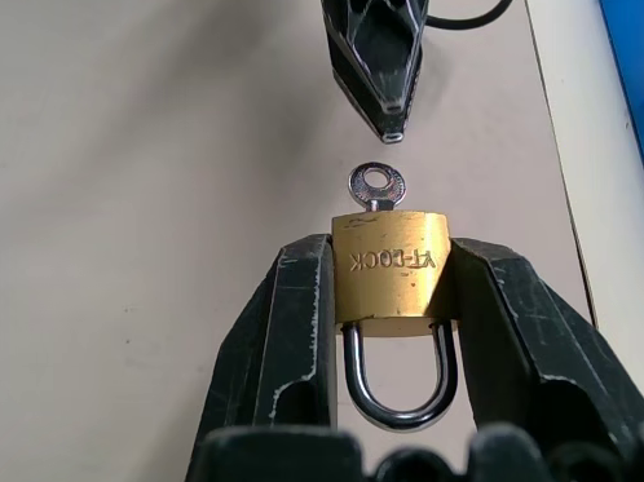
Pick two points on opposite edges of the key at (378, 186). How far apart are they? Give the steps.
Real size ≈ 1.3 cm
Opposite edges: (348, 186), (405, 186)
Size in pixels = 405 - 348 = 57 px
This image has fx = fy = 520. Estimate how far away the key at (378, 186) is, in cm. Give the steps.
Depth = focal length × real size / size in pixels = 520 × 1.3 / 57 = 11.9 cm
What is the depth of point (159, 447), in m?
0.151
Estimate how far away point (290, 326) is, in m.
0.069
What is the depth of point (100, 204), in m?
0.167
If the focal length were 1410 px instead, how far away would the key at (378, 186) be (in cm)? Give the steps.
Depth = focal length × real size / size in pixels = 1410 × 1.3 / 57 = 32.2 cm
